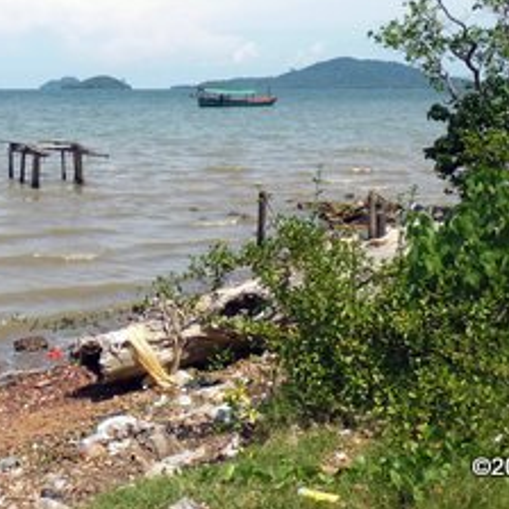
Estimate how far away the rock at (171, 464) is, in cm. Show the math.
Edge pixels: (145, 473), (205, 452)
True span ≈ 41.9 cm
Span in pixels = √((205 - 145)² + (473 - 452)²) = 64 px
Focal length ≈ 940 px
Depth = focal length · true span / span in pixels = 940 · 41.9 / 64 = 615.4 cm
